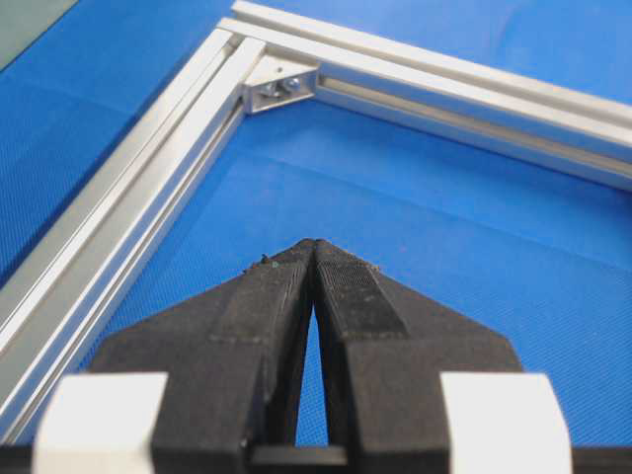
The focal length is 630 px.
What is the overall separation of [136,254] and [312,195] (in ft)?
0.283

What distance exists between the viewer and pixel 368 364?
7.3 cm

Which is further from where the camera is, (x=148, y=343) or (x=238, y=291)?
(x=238, y=291)

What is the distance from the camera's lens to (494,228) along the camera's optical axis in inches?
11.45

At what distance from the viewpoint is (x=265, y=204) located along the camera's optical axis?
0.292 m

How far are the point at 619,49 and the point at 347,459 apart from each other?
0.394 m

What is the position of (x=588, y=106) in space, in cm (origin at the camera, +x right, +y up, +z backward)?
(13.7, 6.1, -30.4)

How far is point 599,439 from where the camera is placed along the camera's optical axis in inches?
9.09

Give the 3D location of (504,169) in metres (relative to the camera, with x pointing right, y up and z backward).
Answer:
(0.100, 0.032, -0.315)

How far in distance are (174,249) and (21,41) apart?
17.4 cm

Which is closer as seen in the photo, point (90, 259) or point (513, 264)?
point (90, 259)

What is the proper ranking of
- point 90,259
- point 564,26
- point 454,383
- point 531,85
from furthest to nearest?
point 564,26, point 531,85, point 90,259, point 454,383

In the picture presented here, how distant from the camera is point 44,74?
339mm

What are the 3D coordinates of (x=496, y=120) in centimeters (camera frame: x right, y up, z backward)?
(9.5, 5.5, -31.2)

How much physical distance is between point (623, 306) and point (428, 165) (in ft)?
0.359

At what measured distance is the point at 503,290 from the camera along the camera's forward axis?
0.270 metres

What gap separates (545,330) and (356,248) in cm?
8.6

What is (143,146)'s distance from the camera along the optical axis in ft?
0.907

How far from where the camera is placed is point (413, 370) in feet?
0.234

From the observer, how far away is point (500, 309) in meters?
0.264

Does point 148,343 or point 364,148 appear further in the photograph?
point 364,148

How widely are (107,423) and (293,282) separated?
0.056 metres

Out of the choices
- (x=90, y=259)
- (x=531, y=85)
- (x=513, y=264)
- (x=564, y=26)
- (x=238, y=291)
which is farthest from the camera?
(x=564, y=26)
